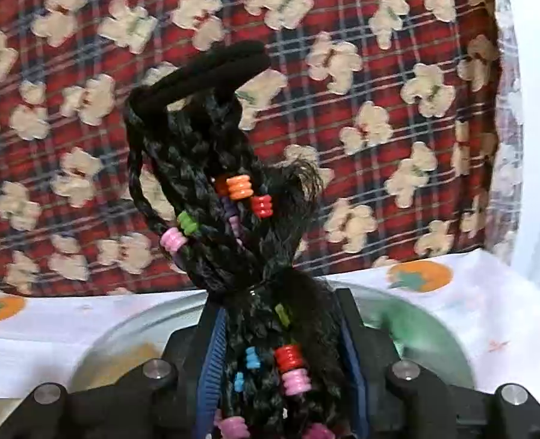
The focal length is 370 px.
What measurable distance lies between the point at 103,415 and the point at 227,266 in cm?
5.4

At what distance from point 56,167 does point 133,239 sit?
138 millimetres

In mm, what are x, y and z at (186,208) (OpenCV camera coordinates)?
(-23, -3, 101)

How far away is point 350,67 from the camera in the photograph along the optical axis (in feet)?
1.36

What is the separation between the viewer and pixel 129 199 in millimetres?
437

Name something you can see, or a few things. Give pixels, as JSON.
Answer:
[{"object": "tin", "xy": [448, 349]}]

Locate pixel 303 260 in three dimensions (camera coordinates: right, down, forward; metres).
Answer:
(0.045, 0.055, 0.493)

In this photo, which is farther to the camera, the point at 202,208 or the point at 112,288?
the point at 112,288

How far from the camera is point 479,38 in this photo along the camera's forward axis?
391 millimetres

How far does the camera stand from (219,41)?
0.38 meters

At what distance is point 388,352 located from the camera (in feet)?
0.29

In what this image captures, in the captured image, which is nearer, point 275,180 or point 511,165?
point 275,180

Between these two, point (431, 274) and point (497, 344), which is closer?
point (497, 344)

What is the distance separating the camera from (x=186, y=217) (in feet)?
0.33

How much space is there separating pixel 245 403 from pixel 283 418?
11mm

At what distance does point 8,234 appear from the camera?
0.43m

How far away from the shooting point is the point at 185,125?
0.325 ft
